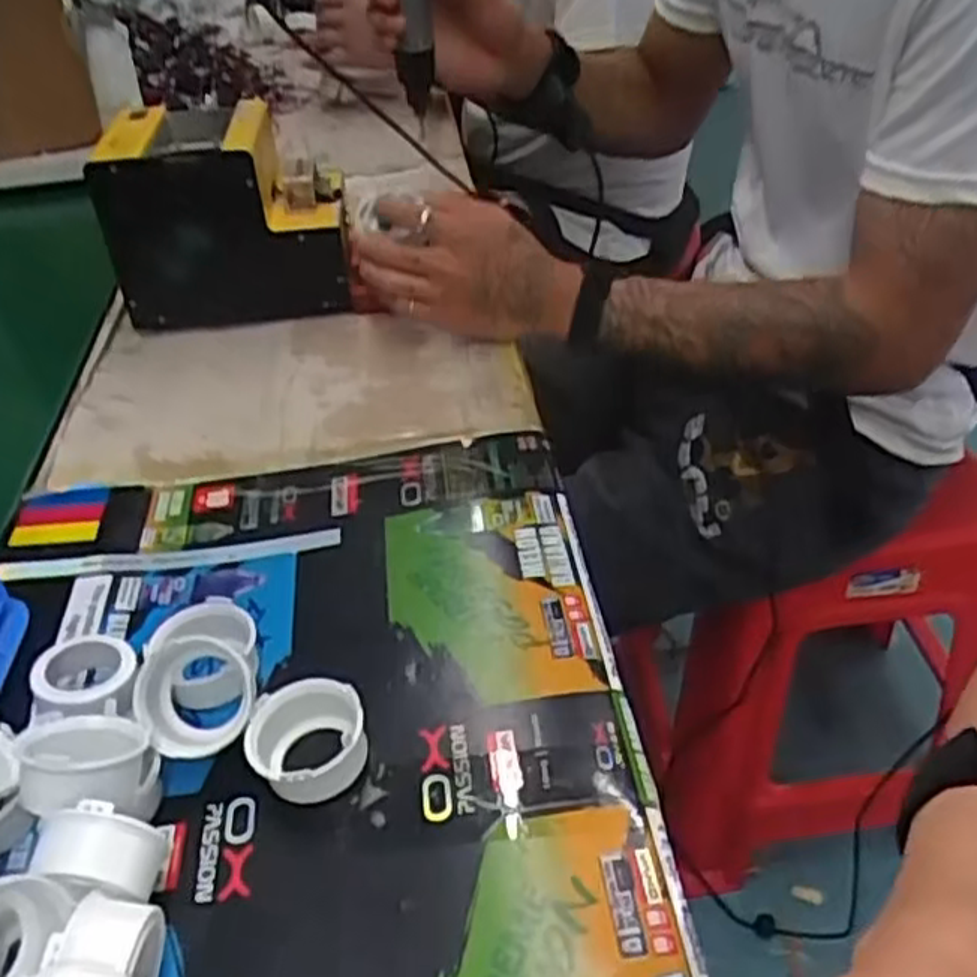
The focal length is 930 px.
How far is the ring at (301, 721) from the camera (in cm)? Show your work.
Opposite edges: (305, 678), (305, 806)
Actual size ≈ 5.9 cm
Size in the image = 806 - 678 = 128 px
Depth = focal length * actual size / size in the image = 930 * 5.9 / 128 = 42.9 cm
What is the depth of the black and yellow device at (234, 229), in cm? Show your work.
Opposite edges: (95, 214), (344, 214)
Actual size ≈ 20.7 cm
Size in the image = 344 - 95 = 249 px
Depth = focal length * actual size / size in the image = 930 * 20.7 / 249 = 77.3 cm
